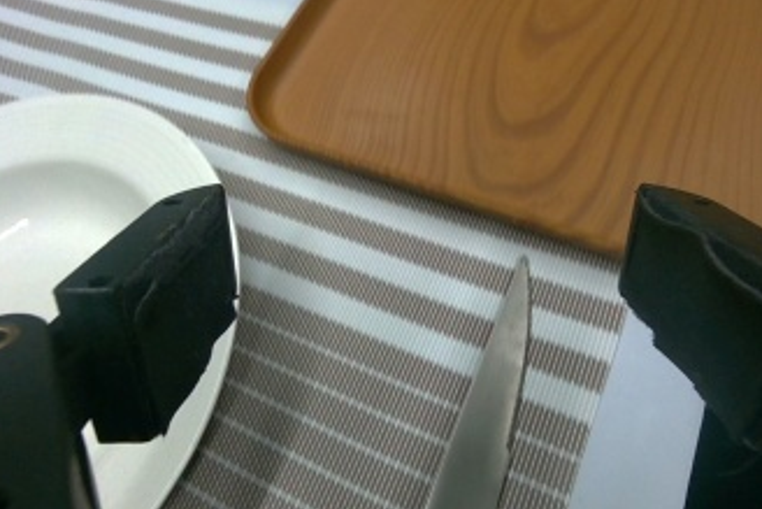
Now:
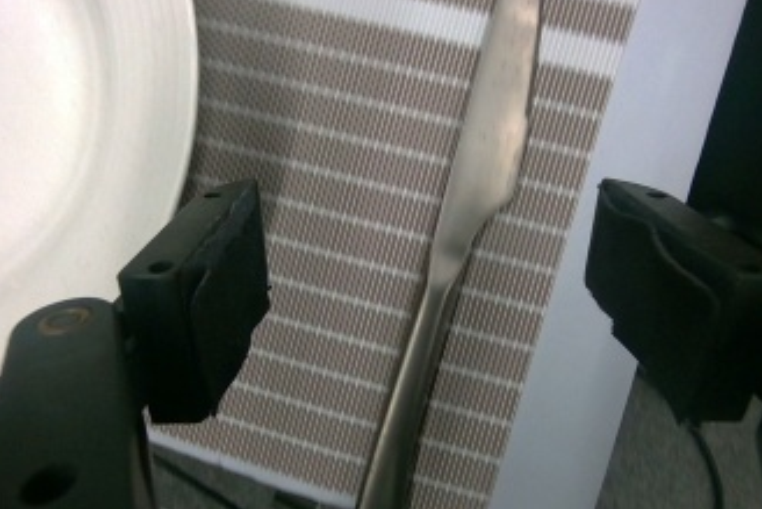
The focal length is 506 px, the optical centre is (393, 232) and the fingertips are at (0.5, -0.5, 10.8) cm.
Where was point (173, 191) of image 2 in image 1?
[166, 486]
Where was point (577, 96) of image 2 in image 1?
[556, 436]
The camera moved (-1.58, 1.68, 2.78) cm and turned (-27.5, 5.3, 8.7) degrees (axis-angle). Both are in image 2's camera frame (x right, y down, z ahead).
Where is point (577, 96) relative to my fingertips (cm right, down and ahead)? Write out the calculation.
Match in image 1: (556, 436)
Lens distortion: small
Without the rotation = (556, 436) rotated by (27.5, -5.3, -8.7) degrees = (506, 161)
Disparity in x = 506 − 577 = -71 px
Pixels from centre = 506 − 393 = 113 px
Depth = (focal length × move right − pixels from centre × move ahead) / disparity = (506 × (-1.58) − 113 × 2.78) / (-71) = (-799.48 − 314.14) / (-71) = -1113.62 / (-71) = 15.7 cm
Right of the camera = (x − centre x) × depth / focal length = (577 − 393) × 15.7 / 506 = 5.7 cm
Down from the camera = (y − centre y) × depth / focal length = (96 − 232) × 15.7 / 506 = -4.2 cm
From the fingertips = (right, down, depth) − fingertips = (5.7, -4.2, 15.7) − (0.5, -0.5, 10.8) = (5.2, -3.7, 4.9) cm
If I closed now, would that point be between the fingertips? no
